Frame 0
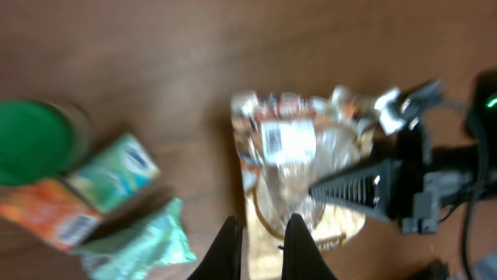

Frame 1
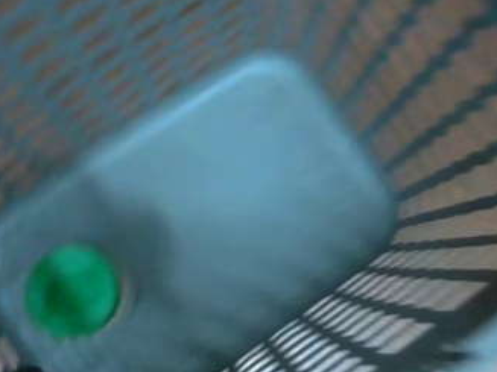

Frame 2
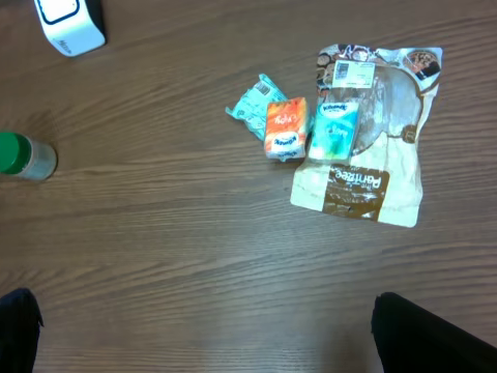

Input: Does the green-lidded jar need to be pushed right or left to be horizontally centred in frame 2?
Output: Right.
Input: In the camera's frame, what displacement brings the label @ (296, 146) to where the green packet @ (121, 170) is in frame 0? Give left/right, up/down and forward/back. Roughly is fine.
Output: 180mm to the left, then 25mm down, then 1mm forward.
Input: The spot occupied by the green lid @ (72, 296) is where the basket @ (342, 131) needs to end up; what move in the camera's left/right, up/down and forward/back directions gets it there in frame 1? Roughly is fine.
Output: 214mm to the left, then 141mm down, then 121mm back.
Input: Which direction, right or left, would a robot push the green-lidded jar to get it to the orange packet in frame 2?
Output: Right.
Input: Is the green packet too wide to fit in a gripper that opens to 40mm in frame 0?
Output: Yes.
